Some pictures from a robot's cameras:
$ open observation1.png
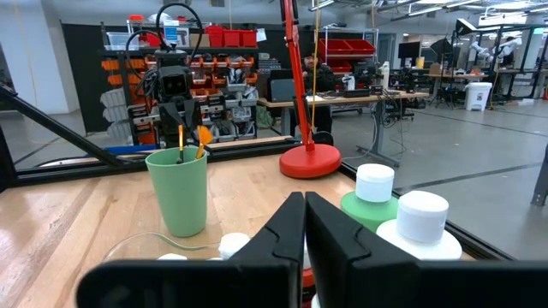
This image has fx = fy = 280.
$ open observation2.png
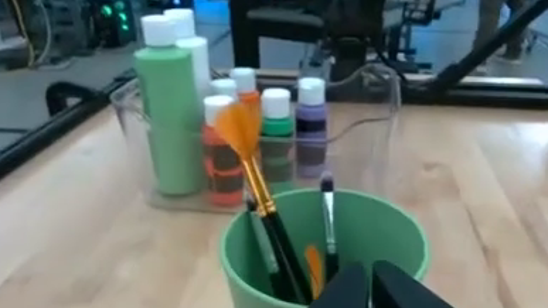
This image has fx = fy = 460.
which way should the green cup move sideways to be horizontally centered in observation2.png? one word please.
left

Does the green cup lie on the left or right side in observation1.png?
left

